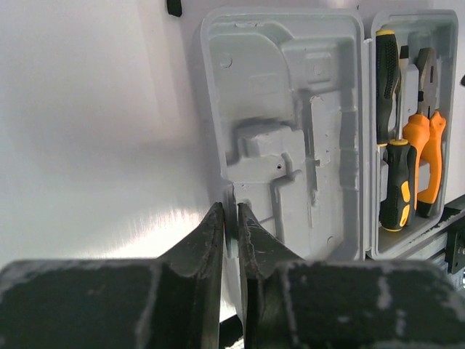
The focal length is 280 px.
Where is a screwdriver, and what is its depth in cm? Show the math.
Position in the image: (388, 73)
Edge pixels: (387, 30), (388, 142)
Size in pixels = √((388 − 387)² + (142 − 30)²) = 112 px
Physical size ≈ 8.1 cm
Distance = focal length × physical size ÷ size in pixels = 280 × 8.1 ÷ 112 = 20.2 cm
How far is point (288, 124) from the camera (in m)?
0.190
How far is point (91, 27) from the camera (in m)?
0.130
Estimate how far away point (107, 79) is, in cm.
13.7
